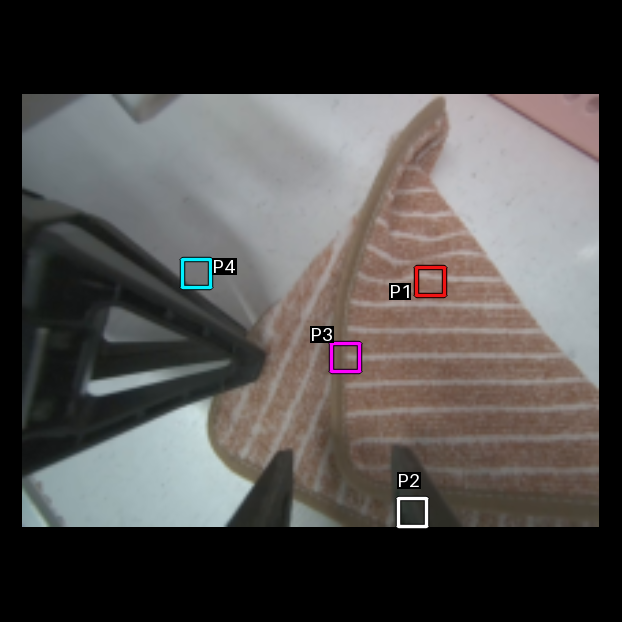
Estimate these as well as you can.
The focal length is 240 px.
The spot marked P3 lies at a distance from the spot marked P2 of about 7.2 cm.
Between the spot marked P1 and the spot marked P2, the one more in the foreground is the spot marked P2.
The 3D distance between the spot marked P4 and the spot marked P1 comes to 13.9 cm.
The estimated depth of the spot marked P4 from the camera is 14.9 cm.
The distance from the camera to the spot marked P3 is 13.1 cm.
